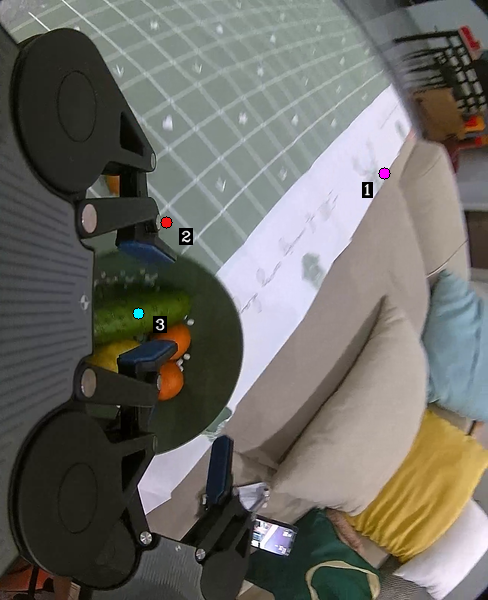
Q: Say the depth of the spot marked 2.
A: Its depth is about 28.8 centimeters.
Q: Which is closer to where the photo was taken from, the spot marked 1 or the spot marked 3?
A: The spot marked 3, it seems.
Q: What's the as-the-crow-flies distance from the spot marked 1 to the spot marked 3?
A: They're about 59.7 centimeters apart.
